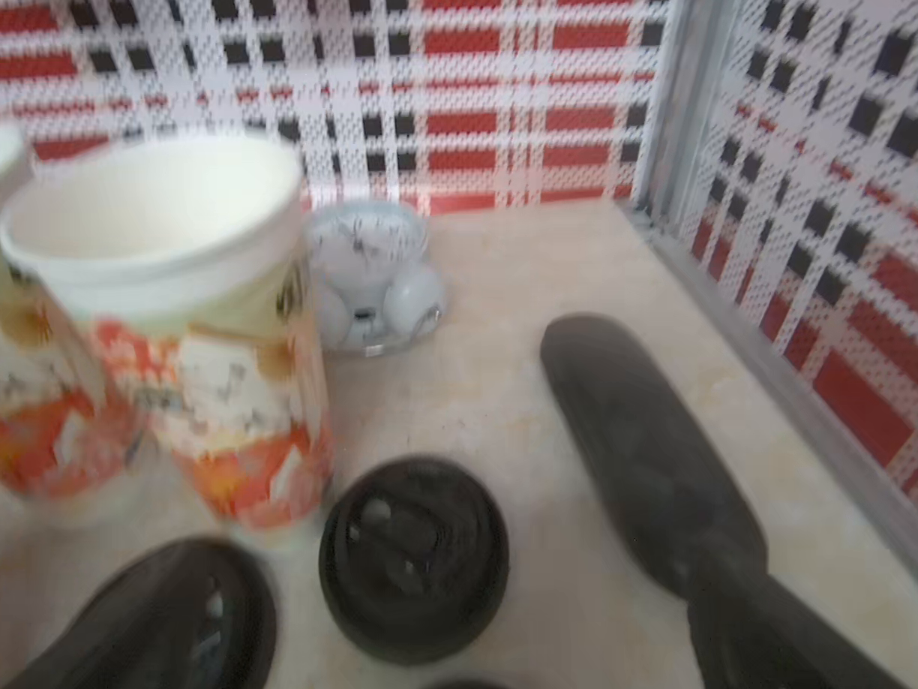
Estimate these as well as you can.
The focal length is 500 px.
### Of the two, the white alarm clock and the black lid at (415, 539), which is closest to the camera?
the black lid

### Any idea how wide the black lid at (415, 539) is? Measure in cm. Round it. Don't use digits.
nine centimetres

